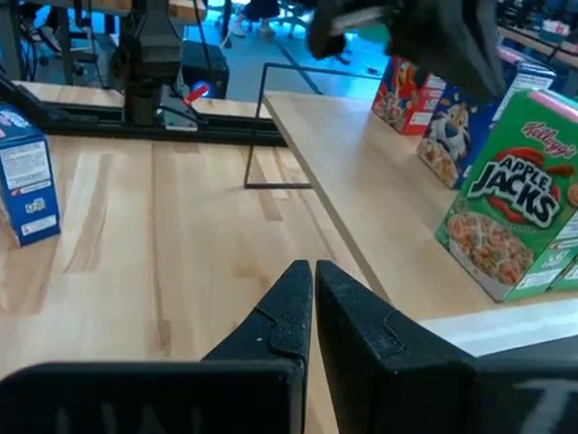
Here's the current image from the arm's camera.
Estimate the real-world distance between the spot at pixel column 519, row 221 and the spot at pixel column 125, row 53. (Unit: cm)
52 cm
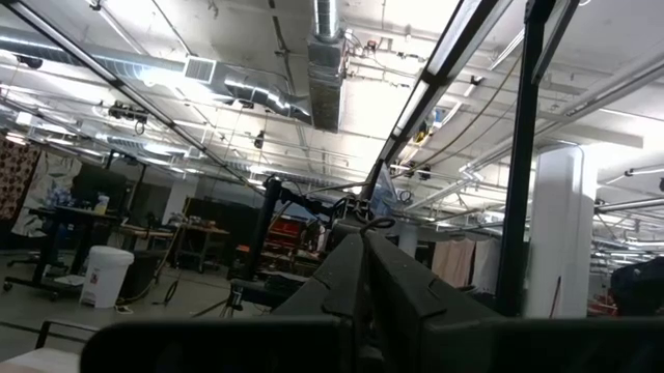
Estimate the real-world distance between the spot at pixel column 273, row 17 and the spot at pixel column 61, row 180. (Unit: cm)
446 cm
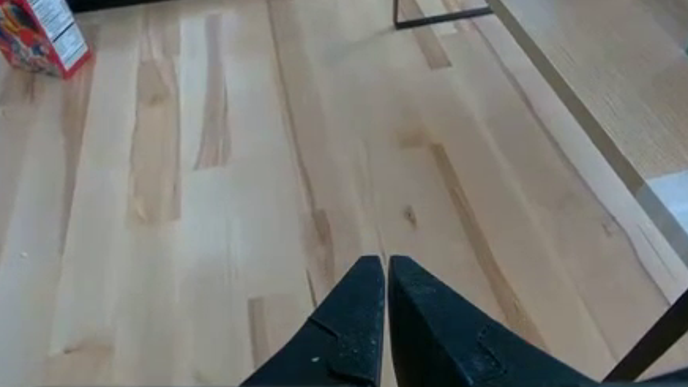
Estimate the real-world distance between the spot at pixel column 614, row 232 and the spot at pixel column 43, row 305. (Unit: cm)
41 cm
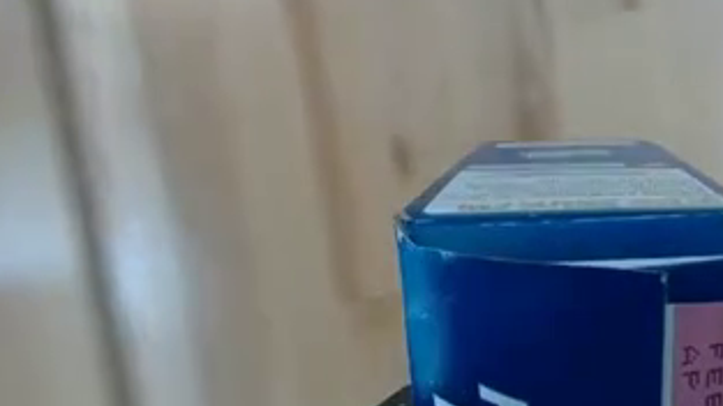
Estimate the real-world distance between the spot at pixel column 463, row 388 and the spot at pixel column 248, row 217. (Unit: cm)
35 cm
